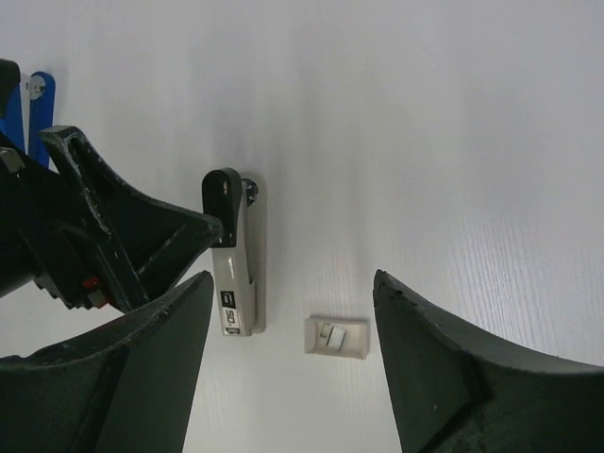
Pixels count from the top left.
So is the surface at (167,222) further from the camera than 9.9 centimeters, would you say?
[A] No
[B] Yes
B
